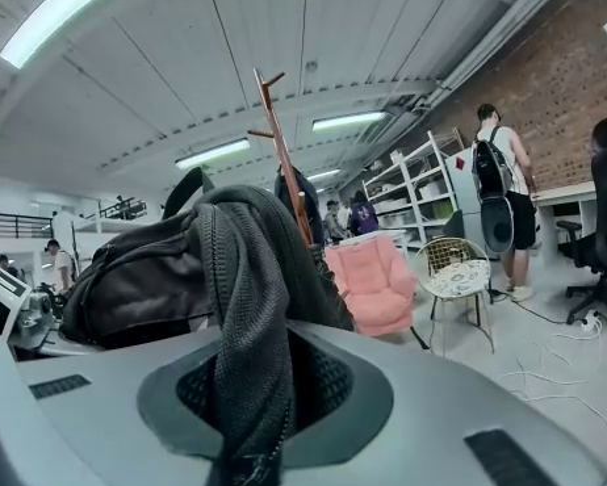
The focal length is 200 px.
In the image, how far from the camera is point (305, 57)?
64.95 inches

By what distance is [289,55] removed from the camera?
1.580 meters

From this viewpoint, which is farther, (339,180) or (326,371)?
(339,180)

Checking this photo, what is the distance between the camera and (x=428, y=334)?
59.34 inches

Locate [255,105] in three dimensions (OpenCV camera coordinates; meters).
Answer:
(-0.606, -1.854, 2.258)

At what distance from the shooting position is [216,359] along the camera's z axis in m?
0.079

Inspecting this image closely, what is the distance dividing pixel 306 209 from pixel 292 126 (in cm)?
317.0

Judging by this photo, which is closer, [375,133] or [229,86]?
[229,86]

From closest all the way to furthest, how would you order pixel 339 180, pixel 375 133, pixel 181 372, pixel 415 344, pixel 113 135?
1. pixel 181 372
2. pixel 415 344
3. pixel 113 135
4. pixel 375 133
5. pixel 339 180

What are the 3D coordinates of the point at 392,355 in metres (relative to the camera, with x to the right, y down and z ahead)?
(0.043, 0.053, 0.087)

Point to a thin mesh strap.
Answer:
(245, 314)

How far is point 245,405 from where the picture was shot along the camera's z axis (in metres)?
0.078

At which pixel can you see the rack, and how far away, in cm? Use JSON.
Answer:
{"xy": [276, 135], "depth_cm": 59.6}

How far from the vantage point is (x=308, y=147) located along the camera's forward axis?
13.753ft

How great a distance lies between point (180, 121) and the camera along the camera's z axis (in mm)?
2005

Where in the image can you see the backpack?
[149,275]

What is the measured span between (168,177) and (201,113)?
2.038 m

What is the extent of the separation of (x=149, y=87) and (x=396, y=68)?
314.3 cm

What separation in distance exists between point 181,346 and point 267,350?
39 millimetres

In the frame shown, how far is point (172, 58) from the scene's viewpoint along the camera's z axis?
1.101 metres
